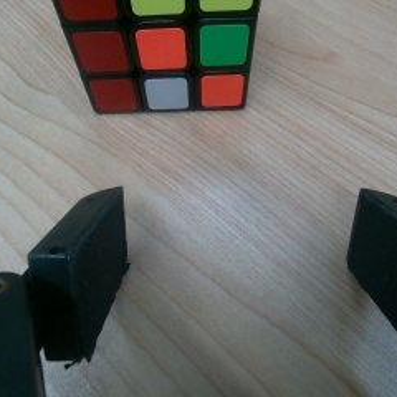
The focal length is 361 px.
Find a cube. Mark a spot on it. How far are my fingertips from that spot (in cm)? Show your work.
Where the fingertips would meet: pixel (231, 219), depth ~ 11.2 cm
Cube: pixel (162, 55), depth ~ 10.9 cm
Ahead = object depth - fingertip depth = 10.9 - 11.2 = -0.3 cm
Right of the fingertips ~ -2.1 cm
Down from the fingertips ~ -5.0 cm
Distance = sqrt(ahead**2 + right**2 + down**2) = sqrt((-0.3)**2 + (-2.1)**2 + (-5.0)**2) = 5.4 cm
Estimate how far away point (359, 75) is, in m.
0.142
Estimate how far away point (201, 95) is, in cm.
12.4
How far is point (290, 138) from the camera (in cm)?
12.7
